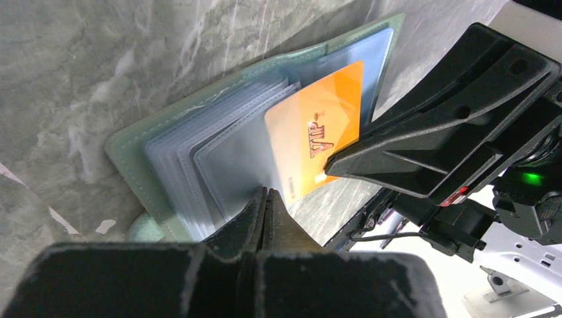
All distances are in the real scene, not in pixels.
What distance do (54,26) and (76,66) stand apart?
0.011 m

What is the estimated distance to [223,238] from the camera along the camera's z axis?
3.28 inches

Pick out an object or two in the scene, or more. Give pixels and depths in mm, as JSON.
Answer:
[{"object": "orange-yellow credit card", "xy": [318, 132], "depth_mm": 154}]

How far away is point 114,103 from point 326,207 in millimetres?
241

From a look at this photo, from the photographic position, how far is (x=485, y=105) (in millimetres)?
152

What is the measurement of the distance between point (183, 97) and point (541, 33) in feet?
0.653

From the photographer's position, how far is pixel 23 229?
0.299ft

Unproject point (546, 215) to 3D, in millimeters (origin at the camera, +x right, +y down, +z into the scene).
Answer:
(220, 45, 234)

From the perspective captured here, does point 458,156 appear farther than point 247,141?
Yes

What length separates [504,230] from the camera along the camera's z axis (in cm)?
38.3

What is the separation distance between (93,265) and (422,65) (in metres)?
0.307

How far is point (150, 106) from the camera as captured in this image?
0.326 feet

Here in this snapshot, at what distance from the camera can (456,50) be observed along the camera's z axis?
0.173 metres

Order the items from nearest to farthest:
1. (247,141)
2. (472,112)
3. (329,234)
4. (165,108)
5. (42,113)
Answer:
(42,113)
(165,108)
(247,141)
(472,112)
(329,234)

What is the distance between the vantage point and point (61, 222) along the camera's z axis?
9.9cm

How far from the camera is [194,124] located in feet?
0.359

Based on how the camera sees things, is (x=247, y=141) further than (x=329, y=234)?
No

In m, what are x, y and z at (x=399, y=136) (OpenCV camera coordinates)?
(0.070, -0.014, 0.166)
